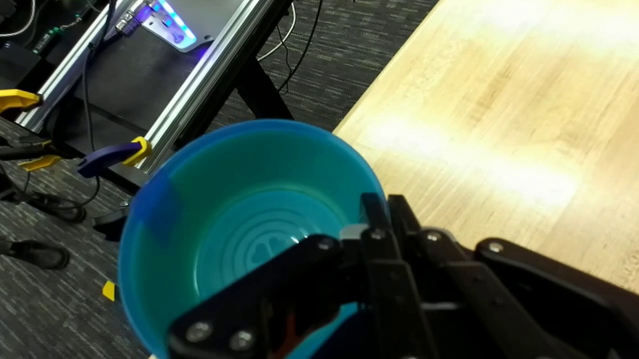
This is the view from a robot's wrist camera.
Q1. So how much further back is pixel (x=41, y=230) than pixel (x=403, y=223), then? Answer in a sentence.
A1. Behind pixel (x=403, y=223), at a greater camera distance, sits pixel (x=41, y=230), by 149.1 centimetres.

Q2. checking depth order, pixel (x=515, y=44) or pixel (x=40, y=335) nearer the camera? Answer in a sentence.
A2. For pixel (x=515, y=44) versus pixel (x=40, y=335), closer to the camera is pixel (x=515, y=44).

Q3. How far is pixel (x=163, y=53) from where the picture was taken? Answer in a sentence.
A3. Pixel (x=163, y=53) is at a depth of 57.4 centimetres.

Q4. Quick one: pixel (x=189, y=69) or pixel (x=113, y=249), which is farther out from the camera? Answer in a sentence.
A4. Seen from the camera, of pixel (x=113, y=249) and pixel (x=189, y=69) the further one is pixel (x=113, y=249).

